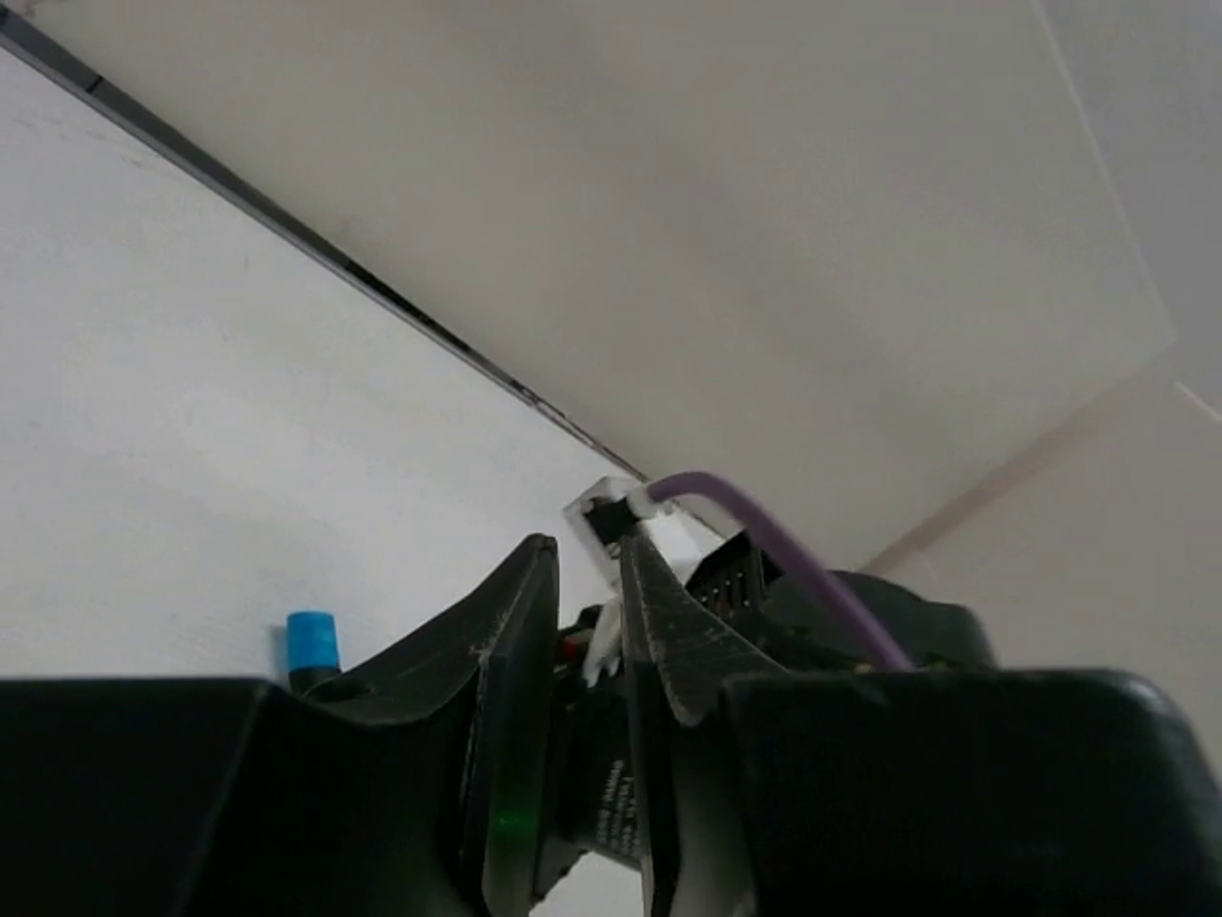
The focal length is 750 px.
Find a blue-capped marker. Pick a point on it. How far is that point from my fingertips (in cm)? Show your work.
Where the fingertips would meet: at (586, 550), depth ≈ 14.9 cm
Blue-capped marker: at (312, 629), depth ≈ 38.2 cm
Forward = object depth - fingertip depth = 38.2 - 14.9 = 23.3 cm
Right of the fingertips ≈ -15.0 cm
Down from the fingertips ≈ 6.6 cm
Total distance = √(forward² + right² + down²) = √(23.3² + (-15.0)² + 6.6²) = 28.5 cm
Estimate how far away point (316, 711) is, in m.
0.041
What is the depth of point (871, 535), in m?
1.031
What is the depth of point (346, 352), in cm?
57.7
